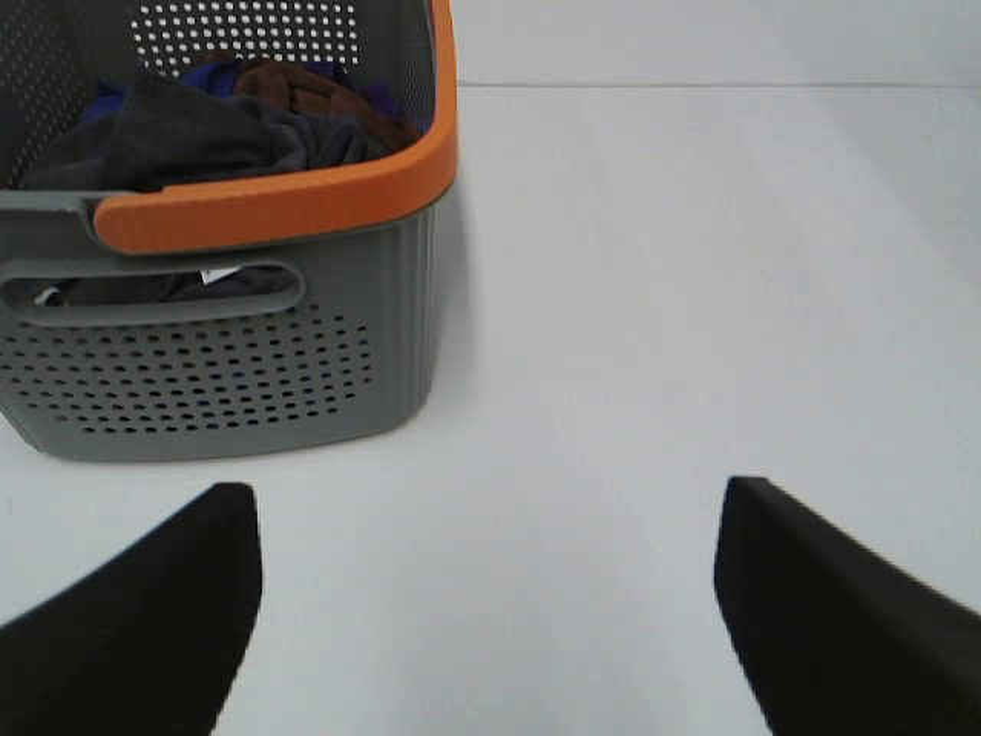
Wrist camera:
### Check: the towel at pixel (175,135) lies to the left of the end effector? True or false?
True

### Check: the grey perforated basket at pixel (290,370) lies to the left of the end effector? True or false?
True

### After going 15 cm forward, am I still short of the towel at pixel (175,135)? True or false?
True

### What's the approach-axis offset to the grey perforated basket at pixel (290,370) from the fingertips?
Measured along the approach axis, the fingertips are short of the grey perforated basket at pixel (290,370) by 0.245 m.

